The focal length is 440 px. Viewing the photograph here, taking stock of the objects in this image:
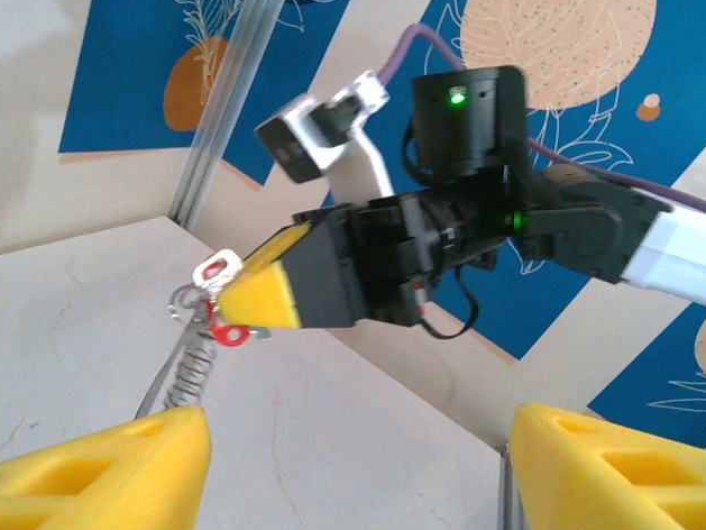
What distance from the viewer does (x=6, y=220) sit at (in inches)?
21.09

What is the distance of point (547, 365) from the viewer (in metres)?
0.707

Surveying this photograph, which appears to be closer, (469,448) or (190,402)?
(190,402)

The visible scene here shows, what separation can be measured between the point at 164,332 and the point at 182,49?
400 millimetres

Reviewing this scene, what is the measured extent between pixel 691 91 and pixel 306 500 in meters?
0.678

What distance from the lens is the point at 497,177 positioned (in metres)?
0.295

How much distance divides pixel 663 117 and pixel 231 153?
2.183 ft

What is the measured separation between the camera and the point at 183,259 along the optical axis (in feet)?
2.342

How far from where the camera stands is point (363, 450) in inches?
22.26

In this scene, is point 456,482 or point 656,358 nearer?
point 456,482

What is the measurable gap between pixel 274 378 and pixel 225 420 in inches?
4.10

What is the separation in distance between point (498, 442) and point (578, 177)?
625mm

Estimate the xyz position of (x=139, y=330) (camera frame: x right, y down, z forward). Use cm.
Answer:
(-26.6, 8.2, 54.9)

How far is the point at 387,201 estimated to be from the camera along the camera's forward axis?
0.765 ft

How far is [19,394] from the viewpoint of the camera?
41.4 centimetres

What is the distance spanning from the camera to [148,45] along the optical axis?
57.0 cm

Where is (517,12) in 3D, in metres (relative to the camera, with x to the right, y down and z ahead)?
(0.225, -0.343, 0.595)

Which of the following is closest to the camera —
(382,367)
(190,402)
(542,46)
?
(190,402)

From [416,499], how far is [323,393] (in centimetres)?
17.9

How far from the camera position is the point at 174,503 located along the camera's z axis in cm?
7.8

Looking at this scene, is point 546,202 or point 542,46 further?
point 542,46

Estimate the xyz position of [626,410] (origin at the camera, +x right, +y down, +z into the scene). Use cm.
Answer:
(42.7, 22.7, 68.2)

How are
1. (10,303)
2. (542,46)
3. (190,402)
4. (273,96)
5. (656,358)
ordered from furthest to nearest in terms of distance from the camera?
(273,96)
(656,358)
(542,46)
(10,303)
(190,402)
